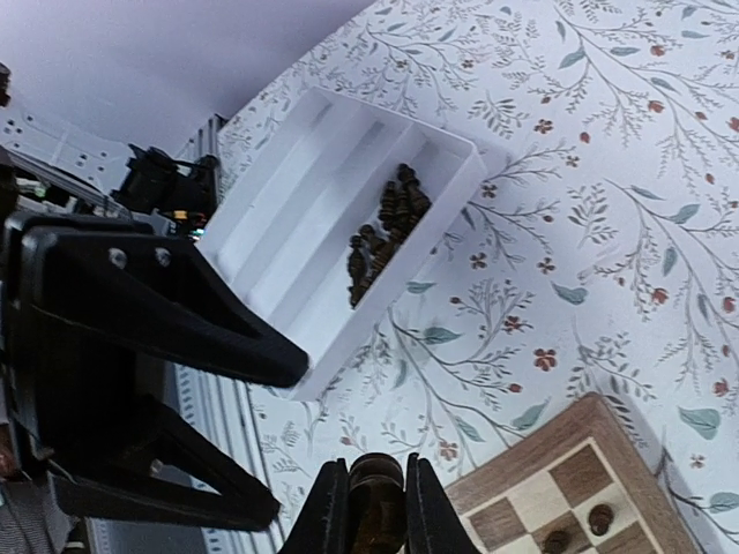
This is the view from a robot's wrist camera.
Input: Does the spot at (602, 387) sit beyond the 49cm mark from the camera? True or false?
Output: false
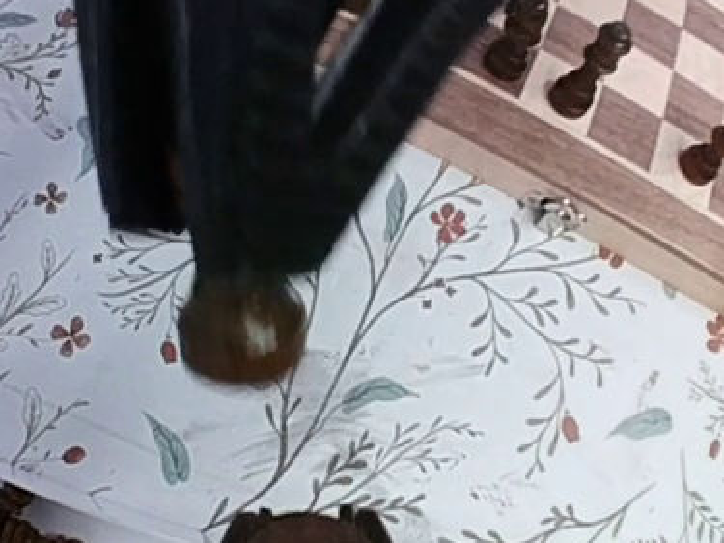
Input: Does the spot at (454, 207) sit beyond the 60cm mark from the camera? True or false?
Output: false
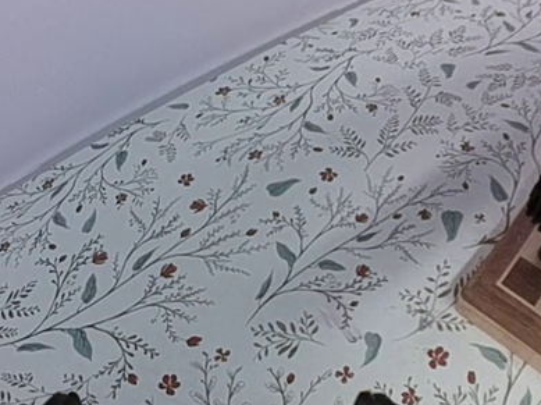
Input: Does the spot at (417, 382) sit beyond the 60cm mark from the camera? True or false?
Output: false
